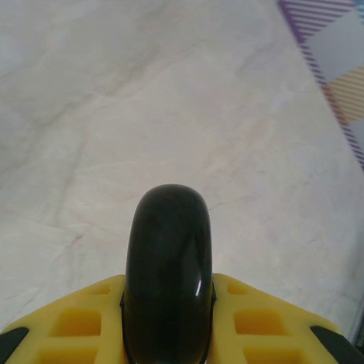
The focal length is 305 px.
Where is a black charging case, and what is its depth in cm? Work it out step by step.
Location: (169, 248)
Opposite edges: (125, 274), (211, 274)
Span in pixels = 211 - 125 = 86 px
Actual span ~ 1.9 cm
Distance = focal length * actual span / span in pixels = 305 * 1.9 / 86 = 6.7 cm
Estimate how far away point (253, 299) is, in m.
0.070
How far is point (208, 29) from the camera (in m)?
0.361
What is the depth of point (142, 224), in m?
0.069
